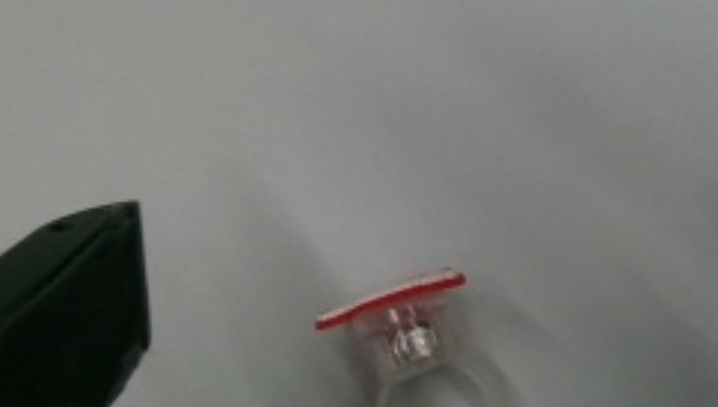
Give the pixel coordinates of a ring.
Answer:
(431,390)

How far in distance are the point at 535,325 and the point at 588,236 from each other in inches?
0.79

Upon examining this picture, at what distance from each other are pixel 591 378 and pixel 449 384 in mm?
24

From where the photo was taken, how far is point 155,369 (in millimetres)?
127

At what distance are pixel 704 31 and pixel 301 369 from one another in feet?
0.359

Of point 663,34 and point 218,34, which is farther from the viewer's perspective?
point 218,34

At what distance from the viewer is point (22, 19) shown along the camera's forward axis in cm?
17.8

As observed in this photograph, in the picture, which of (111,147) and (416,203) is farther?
(111,147)

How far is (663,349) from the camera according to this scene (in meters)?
0.109

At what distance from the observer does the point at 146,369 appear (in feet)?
0.418

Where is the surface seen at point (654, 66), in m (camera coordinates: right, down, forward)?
(0.063, -0.029, 0.132)

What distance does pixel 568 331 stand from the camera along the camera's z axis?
11.4 cm

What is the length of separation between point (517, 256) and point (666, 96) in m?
0.047

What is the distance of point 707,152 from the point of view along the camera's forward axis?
0.401 feet

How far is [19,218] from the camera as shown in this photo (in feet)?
0.489

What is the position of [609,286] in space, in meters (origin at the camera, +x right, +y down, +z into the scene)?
(0.046, 0.015, 0.116)

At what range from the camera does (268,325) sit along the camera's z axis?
12.6cm

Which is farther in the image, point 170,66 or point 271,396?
point 170,66
